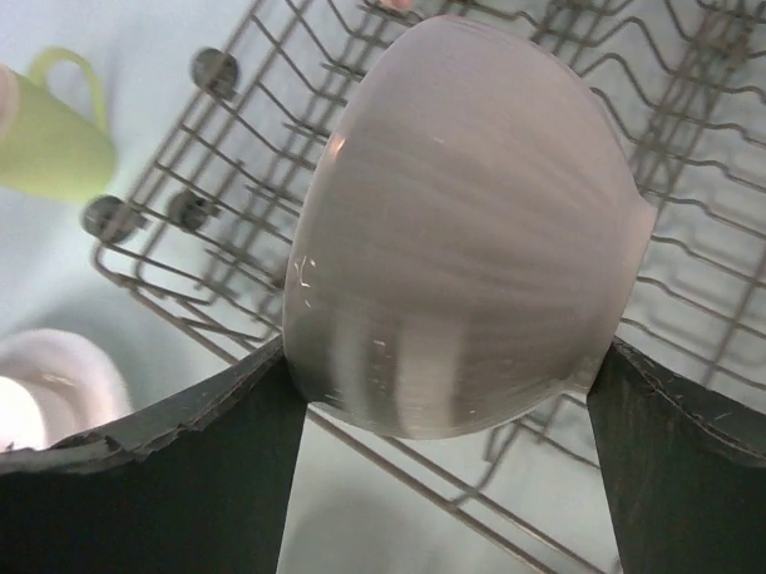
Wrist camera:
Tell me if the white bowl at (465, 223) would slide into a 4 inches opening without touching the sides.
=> yes
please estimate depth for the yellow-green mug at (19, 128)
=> approx. 36.9 centimeters
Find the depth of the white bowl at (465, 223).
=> approx. 10.5 centimeters
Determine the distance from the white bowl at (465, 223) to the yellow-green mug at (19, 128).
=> approx. 41.0 centimeters
